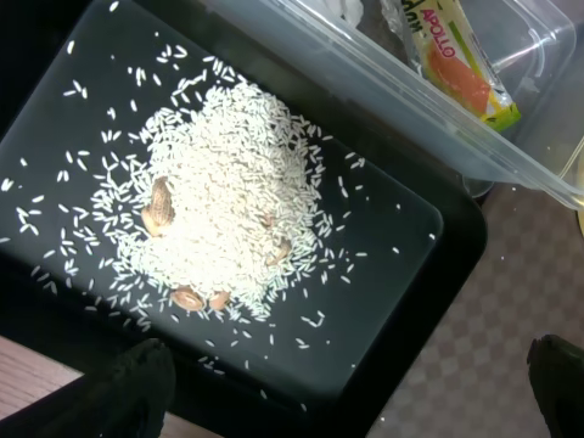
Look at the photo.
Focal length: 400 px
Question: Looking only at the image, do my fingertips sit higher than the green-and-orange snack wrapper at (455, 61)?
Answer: No.

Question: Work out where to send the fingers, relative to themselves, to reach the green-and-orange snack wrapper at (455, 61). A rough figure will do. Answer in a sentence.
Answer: Your fingertips get to the green-and-orange snack wrapper at (455, 61) if you move the hand 3 inches right, 2 inches up and 7 inches forward.

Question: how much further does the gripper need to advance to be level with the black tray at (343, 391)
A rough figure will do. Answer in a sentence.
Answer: In the pointing direction, the distance still to close between the jaws and the black tray at (343, 391) is 5 inches.

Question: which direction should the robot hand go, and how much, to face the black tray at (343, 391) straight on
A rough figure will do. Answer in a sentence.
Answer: The planar move that aligns the end effector with the black tray at (343, 391) is 0 inches left and 6 inches down.

